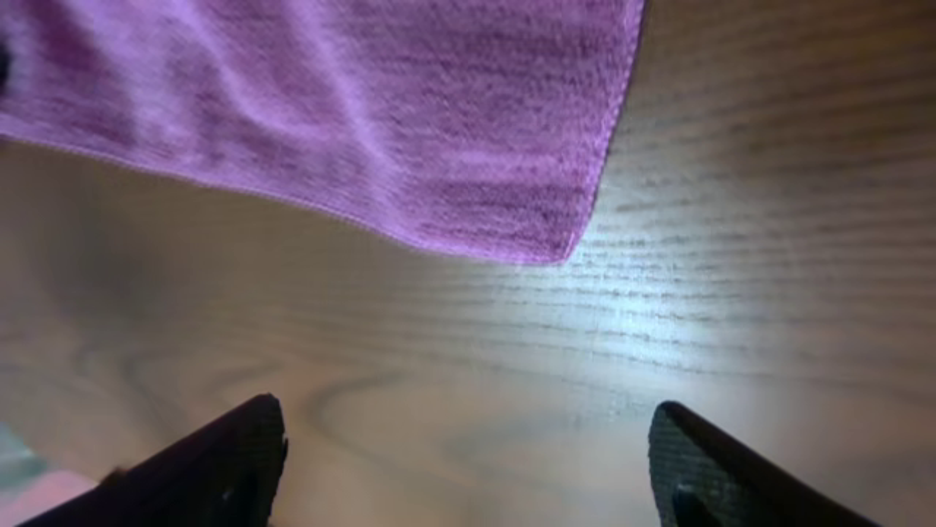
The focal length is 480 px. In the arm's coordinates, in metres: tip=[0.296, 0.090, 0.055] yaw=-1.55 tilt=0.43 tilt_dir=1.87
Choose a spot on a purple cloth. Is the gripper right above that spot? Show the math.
Purple cloth: at (411, 116)
Where the gripper would land: (552, 272)
Offset right in the picture ≈ -0.044 m
Offset up in the picture ≈ 0.045 m
Picture right, in the arm's axes = (cos(yaw), sin(yaw)) = (cos(-1.55), sin(-1.55)) = (0.021, -1.000)
Picture up, in the arm's axes = (-sin(yaw), cos(yaw)) = (1.000, 0.021)
Move = offset right × picture right + offset up × picture up = -0.044 × (0.021, -1.000) + 0.045 × (1.000, 0.021) = (0.044, 0.045) m
Goal = tip + move = (0.296, 0.090) + (0.044, 0.045) = (0.340, 0.135) m
Length of the move = √(0.044² + 0.045²) = 0.063 m
Lined up (within 0.02 m)? 0.063 ≥ 0.02, so no
